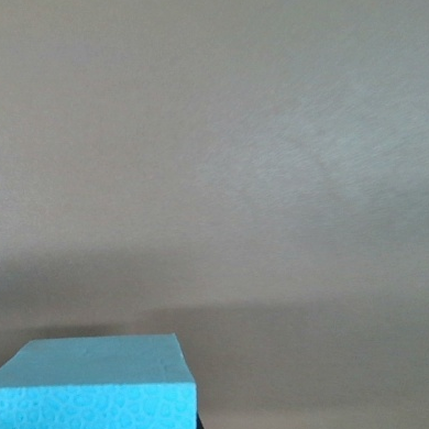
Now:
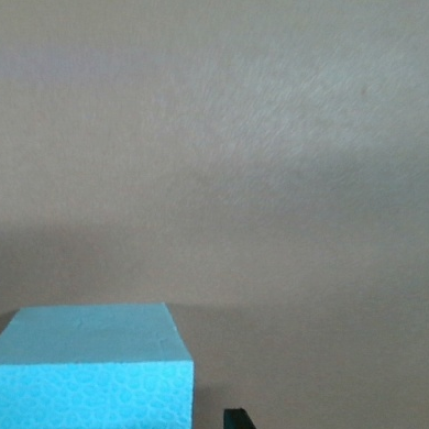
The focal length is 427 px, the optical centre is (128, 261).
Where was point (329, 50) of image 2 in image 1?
[259, 247]
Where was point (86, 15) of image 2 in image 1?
[88, 229]
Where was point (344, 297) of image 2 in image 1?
[280, 421]
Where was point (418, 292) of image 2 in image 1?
[341, 420]
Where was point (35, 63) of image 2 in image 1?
[56, 258]
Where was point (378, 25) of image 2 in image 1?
[295, 230]
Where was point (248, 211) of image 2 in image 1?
[202, 356]
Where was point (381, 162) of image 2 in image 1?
[303, 324]
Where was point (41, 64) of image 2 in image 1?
[60, 259]
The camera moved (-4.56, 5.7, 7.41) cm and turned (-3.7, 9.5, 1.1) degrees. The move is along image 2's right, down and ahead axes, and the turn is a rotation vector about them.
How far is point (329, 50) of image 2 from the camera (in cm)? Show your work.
Match in image 1: (259, 247)
Lens distortion: small
With the camera's turn undone = (259, 247) rotated by (3.7, -9.5, -1.1) degrees = (184, 218)
Disparity in y = 218 − 50 = 168 px
Pixels from centre = 218 − 261 = -43 px
Depth = (focal length × move down − pixels from centre × move ahead) / disparity = (427 × 5.7 − (-43) × 7.41) / 168 = (2433.9 − (-318.63)) / 168 = 2752.53 / 168 = 16.4 cm
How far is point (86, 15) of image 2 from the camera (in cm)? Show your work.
Match in image 1: (88, 229)
Lens distortion: small
With the camera's turn undone = (88, 229) rotated by (3.7, -9.5, -1.1) degrees = (13, 201)
Disparity in y = 201 − 15 = 186 px
Pixels from centre = 201 − 261 = -60 px
Depth = (focal length × move down − pixels from centre × move ahead) / disparity = (427 × 5.7 − (-60) × 7.41) / 186 = (2433.9 − (-444.6)) / 186 = 2878.5 / 186 = 15.5 cm
